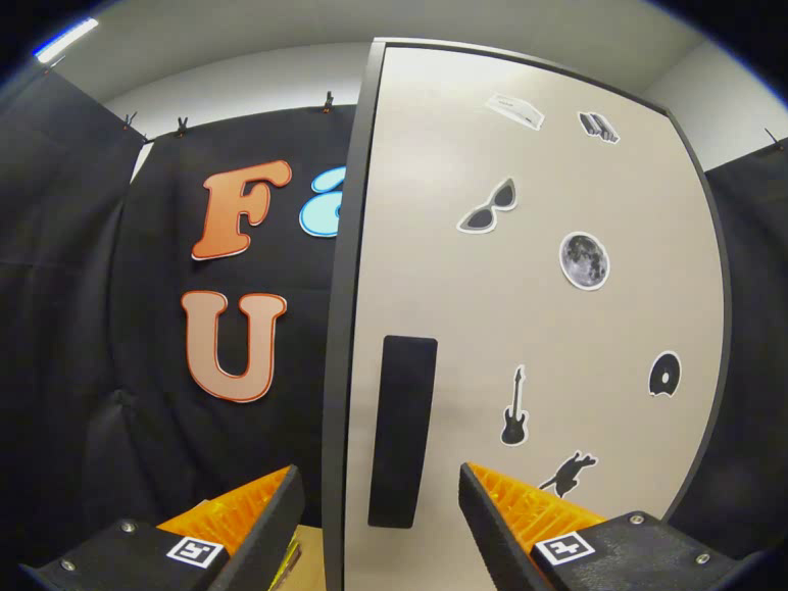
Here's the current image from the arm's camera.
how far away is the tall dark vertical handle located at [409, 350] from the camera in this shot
About 19.9 cm.
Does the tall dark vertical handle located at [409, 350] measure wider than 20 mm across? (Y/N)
Y.
